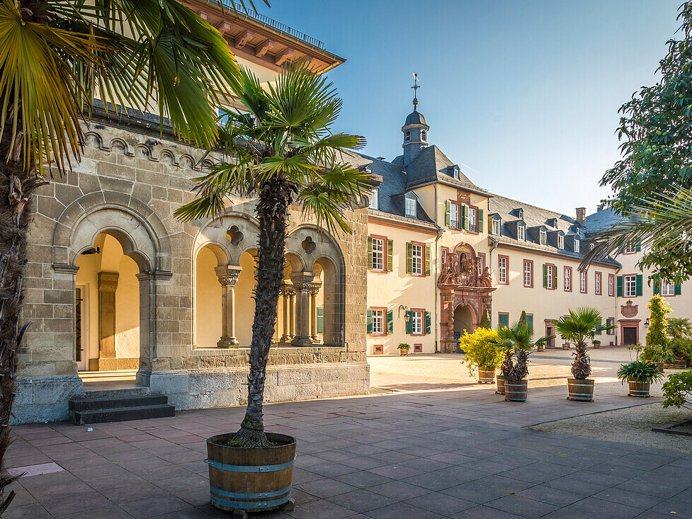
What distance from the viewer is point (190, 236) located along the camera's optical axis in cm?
1078

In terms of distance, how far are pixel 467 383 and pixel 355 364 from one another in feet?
15.6

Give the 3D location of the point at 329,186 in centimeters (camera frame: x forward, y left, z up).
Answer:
(630, 18, 81)

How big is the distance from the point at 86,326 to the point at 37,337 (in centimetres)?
408

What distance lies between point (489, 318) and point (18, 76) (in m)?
33.6

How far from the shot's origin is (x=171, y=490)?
5.46 meters

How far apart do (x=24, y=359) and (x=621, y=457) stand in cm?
868

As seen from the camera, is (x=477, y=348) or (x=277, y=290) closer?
(x=277, y=290)

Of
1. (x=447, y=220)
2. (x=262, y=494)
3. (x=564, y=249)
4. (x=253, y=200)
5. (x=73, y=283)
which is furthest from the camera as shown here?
(x=564, y=249)

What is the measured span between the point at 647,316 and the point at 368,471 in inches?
1684

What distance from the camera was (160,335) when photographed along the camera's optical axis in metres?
10.2

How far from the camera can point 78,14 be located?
10.6 feet

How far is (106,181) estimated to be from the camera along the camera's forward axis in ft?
31.9

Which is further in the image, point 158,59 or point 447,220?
point 447,220

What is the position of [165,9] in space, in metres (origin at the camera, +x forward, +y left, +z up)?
(3.76, 1.21, 1.67)

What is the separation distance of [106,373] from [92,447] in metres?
5.58

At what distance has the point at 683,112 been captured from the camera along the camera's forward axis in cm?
1193

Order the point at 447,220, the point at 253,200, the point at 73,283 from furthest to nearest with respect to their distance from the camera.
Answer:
the point at 447,220, the point at 253,200, the point at 73,283

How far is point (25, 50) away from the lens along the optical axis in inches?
107

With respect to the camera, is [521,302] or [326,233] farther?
[521,302]

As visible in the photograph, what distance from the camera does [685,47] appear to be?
12.0 m

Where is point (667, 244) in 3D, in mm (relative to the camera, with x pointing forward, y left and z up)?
(7480, -4222, 195)

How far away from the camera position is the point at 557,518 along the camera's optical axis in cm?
488
